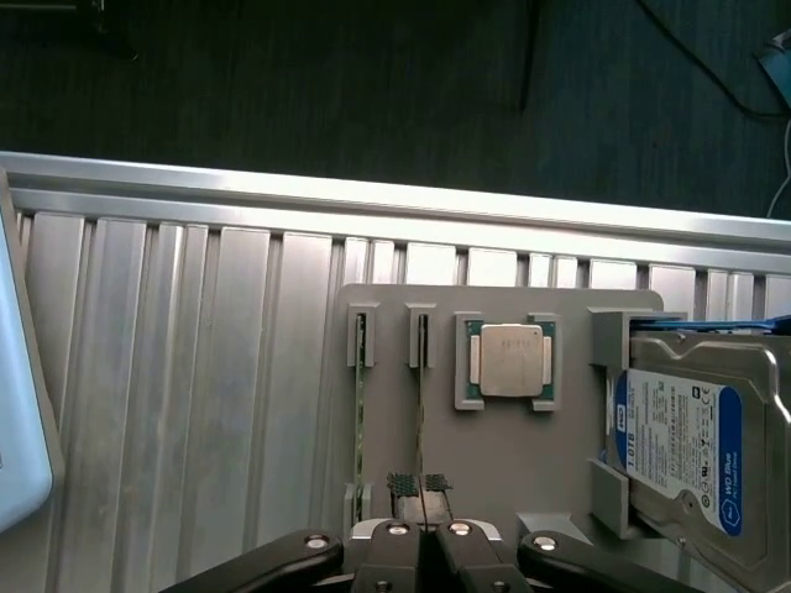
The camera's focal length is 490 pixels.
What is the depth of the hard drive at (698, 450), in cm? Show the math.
Actual size ≈ 9.8 cm
Opposite edges: (698, 334), (698, 559)
Size in the image = 559 − 334 = 225 px
Depth = focal length × actual size ÷ size in the image = 490 × 9.8 ÷ 225 = 21.3 cm
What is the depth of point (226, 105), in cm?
117.6
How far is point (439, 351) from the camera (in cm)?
30.2
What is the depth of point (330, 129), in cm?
118.5
